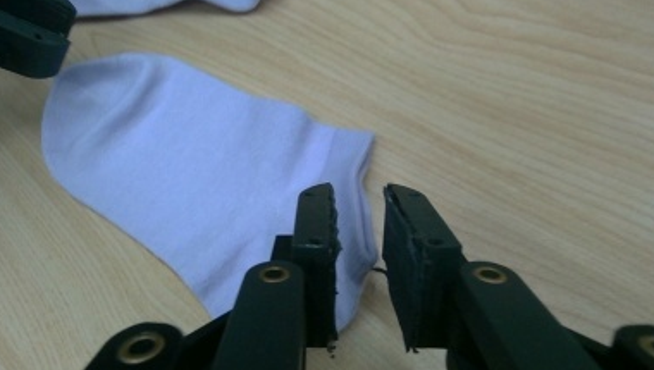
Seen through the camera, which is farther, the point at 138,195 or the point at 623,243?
the point at 138,195

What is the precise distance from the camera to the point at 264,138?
0.163 metres

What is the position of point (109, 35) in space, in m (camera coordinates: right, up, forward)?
(-0.126, 0.087, 0.217)

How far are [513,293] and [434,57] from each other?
0.458 ft

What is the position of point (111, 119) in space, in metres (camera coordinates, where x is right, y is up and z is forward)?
(-0.103, 0.031, 0.178)

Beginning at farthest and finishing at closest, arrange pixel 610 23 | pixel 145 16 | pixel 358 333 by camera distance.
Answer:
1. pixel 145 16
2. pixel 610 23
3. pixel 358 333

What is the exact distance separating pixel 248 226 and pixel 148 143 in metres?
0.072

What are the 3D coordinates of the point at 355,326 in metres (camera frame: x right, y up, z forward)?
(0.010, -0.048, 0.126)

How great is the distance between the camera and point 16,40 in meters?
0.153

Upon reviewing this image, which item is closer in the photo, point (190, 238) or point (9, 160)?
point (190, 238)

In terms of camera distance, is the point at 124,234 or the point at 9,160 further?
the point at 9,160

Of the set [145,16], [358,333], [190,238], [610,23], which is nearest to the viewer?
[358,333]

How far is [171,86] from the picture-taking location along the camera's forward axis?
7.33 inches

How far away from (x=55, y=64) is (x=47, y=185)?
0.055 m

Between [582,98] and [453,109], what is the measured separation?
0.053 meters

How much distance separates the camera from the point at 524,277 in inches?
4.99

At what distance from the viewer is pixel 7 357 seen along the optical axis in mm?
137

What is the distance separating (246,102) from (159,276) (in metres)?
0.086

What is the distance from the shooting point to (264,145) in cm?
16.2

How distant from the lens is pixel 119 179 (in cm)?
16.7

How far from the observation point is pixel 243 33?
0.202 metres

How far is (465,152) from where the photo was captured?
0.499ft

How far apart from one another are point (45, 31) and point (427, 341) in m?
0.196
